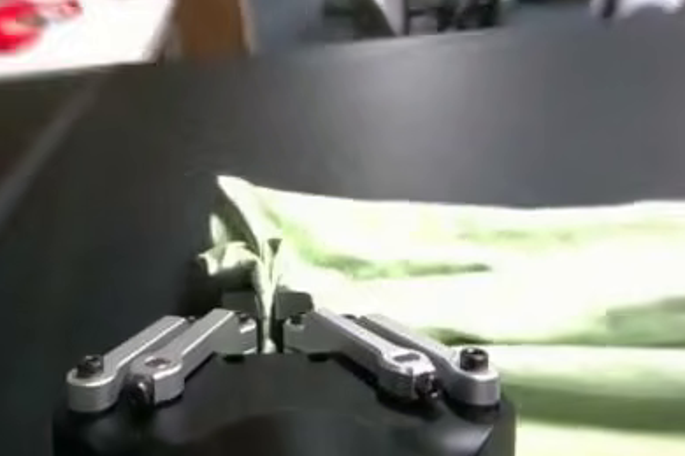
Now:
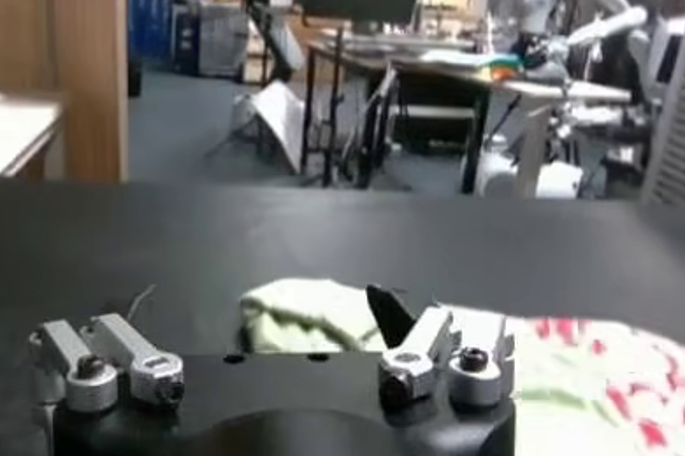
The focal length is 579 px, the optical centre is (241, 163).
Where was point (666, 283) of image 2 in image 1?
out of view
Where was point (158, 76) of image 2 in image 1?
out of view
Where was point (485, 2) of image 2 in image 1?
out of view
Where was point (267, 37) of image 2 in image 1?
out of view
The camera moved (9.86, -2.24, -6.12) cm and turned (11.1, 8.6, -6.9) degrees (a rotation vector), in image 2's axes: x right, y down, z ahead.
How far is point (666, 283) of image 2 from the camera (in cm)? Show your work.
In image 1: out of view, so can't triangulate
Depth: about 52.8 cm
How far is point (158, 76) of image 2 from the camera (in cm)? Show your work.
In image 1: out of view, so can't triangulate
Depth: about 626.2 cm
